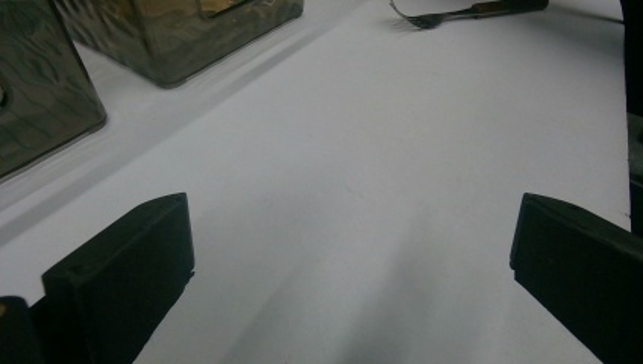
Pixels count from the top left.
what depth is the spot at (572,298) at
Answer in centimetres. Answer: 7.0 centimetres, roughly.
Estimate depth: the spot at (128,85). Answer in centimetres. Answer: 20.1 centimetres or so.
From where this photo was taken, how far away is the spot at (390,226) (centimetres)? Answer: The camera is 15.7 centimetres from the spot at (390,226).
How far is the spot at (131,164) from where the picture was taken (centimetres)? Answer: The camera is 16.3 centimetres from the spot at (131,164).
From the camera, how far is the spot at (346,273) (centimetres)? Answer: I'd say 13.9 centimetres.
Along the viewing direction, how far away is the spot at (263,196) (centimetres)? Answer: Depth: 16.0 centimetres.
Give me the range from the camera to the spot at (252,149). Answer in centimetres. Answer: Roughly 17.9 centimetres from the viewpoint.
